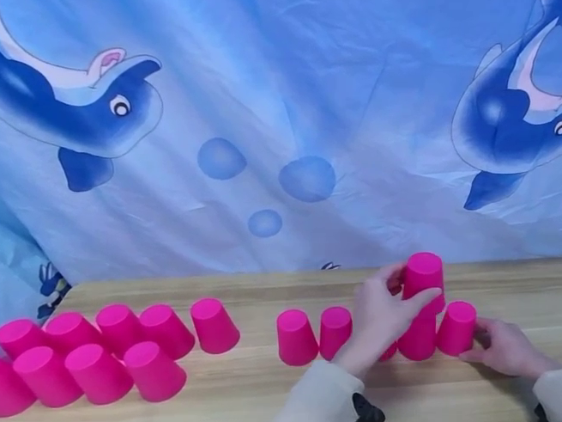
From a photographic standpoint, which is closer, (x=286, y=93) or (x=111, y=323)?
(x=286, y=93)

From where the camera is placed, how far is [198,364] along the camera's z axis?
0.623 meters

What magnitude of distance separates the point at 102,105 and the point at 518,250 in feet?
2.325

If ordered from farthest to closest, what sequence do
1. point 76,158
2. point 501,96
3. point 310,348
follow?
point 76,158 > point 310,348 > point 501,96

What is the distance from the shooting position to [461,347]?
538mm

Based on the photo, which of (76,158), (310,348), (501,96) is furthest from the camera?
(76,158)

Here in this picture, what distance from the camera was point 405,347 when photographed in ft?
1.838

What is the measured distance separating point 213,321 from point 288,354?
0.402 ft

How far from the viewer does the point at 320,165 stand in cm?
61.4

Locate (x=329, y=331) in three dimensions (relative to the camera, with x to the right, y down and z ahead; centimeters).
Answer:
(6.8, 19.3, 56.3)

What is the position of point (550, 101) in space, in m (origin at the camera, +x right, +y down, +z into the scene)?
(0.361, -0.169, 0.494)

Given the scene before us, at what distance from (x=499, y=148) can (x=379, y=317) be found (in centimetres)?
34.2

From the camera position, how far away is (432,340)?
54.0 centimetres

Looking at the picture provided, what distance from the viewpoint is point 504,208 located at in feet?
1.953

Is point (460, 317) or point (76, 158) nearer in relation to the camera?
point (460, 317)

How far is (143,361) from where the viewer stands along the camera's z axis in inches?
21.70

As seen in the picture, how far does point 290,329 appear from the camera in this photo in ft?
1.796

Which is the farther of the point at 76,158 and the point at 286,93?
the point at 76,158

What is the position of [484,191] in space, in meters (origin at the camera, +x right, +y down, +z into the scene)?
(0.316, -0.038, 0.584)

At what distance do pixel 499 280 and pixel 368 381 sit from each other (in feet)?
1.121

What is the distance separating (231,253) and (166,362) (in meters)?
0.244

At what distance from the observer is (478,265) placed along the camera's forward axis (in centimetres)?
73.0

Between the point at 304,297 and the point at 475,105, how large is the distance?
17.28 inches
